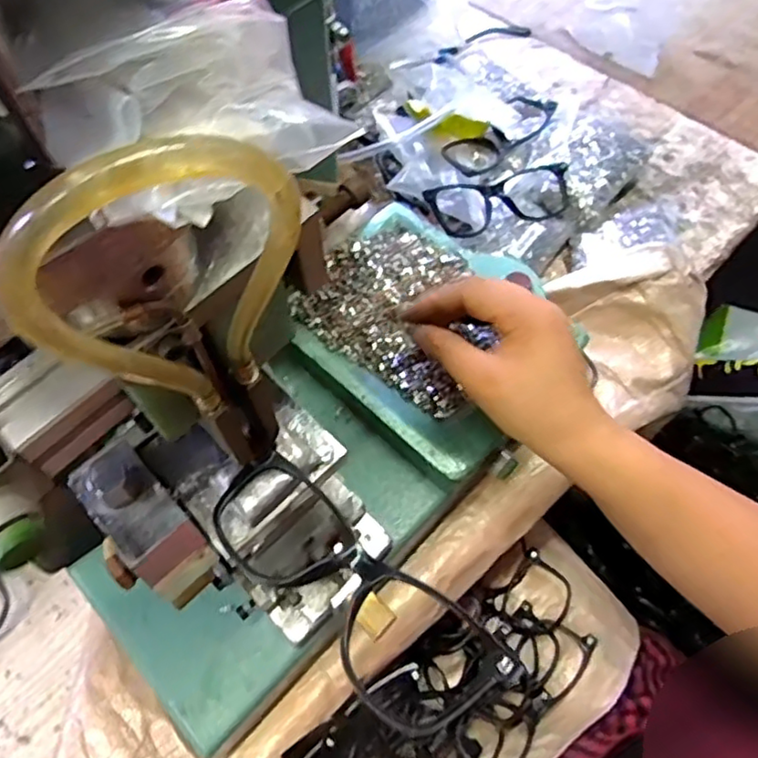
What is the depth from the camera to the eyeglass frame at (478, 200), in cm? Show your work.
Edge pixels: (434, 217), (569, 191)
Actual span parallel to the image plane ≈ 12.3 cm
Span in the image = √((569 − 434)² + (217 − 191)²) = 137 px
Focal length ≈ 640 px
Distance = focal length × actual span ÷ span in the image = 640 × 12.3 ÷ 137 = 57.5 cm
